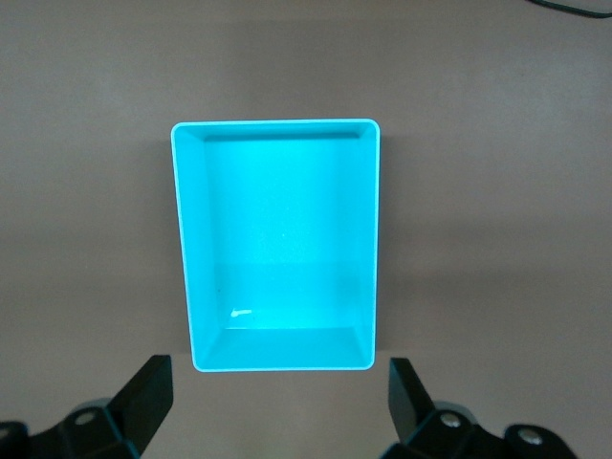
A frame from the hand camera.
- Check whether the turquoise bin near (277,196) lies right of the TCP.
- no
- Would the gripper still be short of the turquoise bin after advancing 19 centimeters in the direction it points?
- yes
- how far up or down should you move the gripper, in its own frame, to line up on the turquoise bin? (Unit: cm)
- Moving 6.6 centimeters up aligns it.
